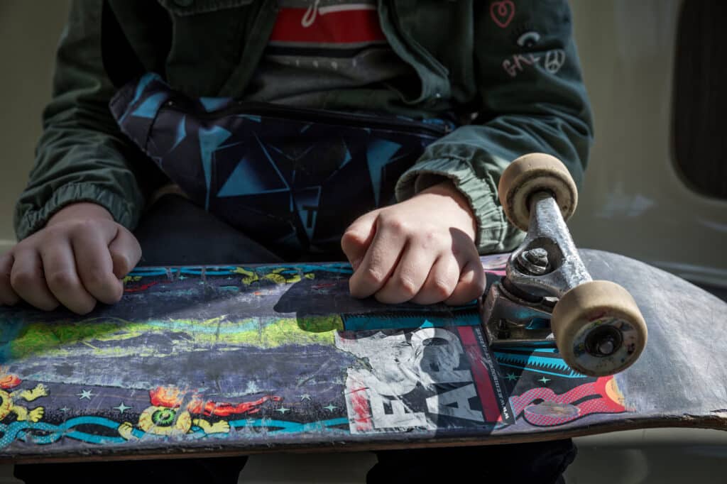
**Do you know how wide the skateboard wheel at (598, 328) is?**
5.5 cm.

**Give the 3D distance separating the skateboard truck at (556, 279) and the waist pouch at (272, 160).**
32.3 cm.

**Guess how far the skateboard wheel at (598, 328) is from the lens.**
65.6 cm.

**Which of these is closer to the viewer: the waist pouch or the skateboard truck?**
The skateboard truck.

